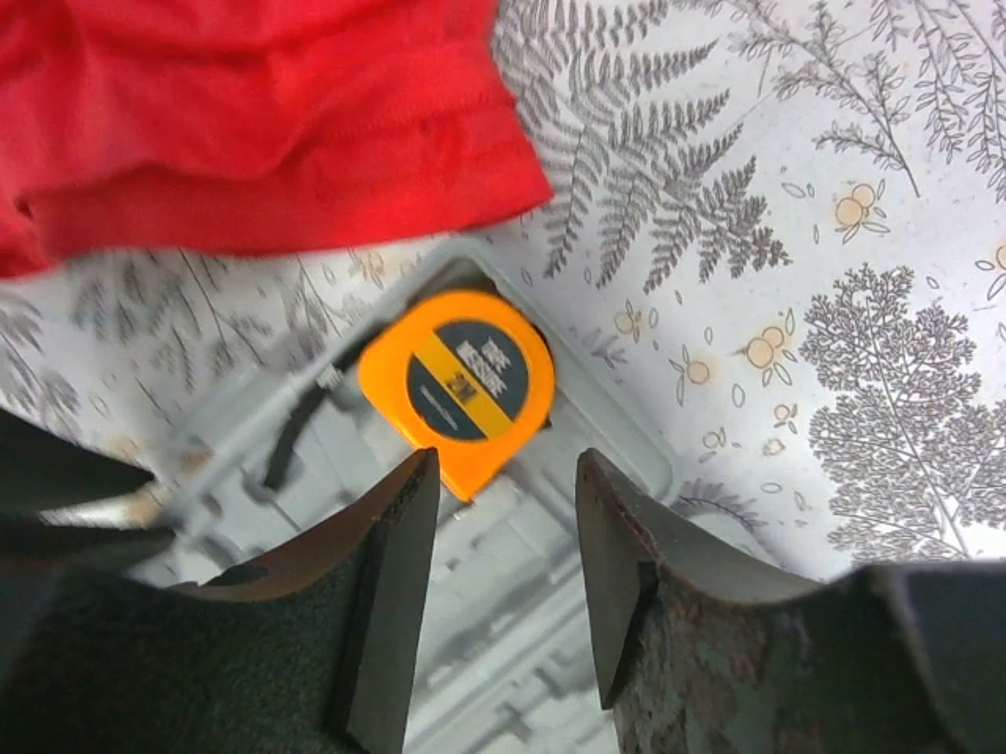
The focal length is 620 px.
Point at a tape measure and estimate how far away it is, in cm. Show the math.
Position in the image: (459, 373)
Edge pixels: (405, 314), (524, 444)
Apparent size = sqrt((524 - 405)^2 + (444 - 314)^2) = 176 px
True size ≈ 5.7 cm
Depth = focal length * true size / apparent size = 620 * 5.7 / 176 = 20.1 cm
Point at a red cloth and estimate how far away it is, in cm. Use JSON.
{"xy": [228, 126], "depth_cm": 20.6}
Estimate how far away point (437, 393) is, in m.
0.197
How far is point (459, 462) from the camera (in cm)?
19.8
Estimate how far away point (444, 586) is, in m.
0.229
